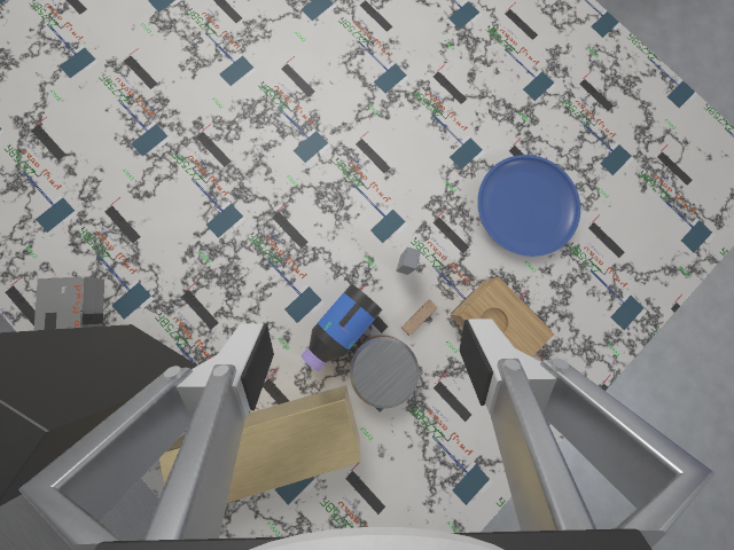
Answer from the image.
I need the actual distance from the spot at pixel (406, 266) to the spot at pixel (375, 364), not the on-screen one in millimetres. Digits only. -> 124
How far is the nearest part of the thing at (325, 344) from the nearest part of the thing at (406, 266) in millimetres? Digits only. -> 54
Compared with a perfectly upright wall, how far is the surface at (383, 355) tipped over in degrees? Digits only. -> 90
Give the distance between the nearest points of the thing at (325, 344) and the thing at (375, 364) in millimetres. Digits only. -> 7
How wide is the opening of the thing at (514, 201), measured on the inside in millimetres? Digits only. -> 137
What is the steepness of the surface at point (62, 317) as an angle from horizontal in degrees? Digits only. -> 0
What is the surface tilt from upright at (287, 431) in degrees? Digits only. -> 90
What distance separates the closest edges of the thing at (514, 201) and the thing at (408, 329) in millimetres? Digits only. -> 119
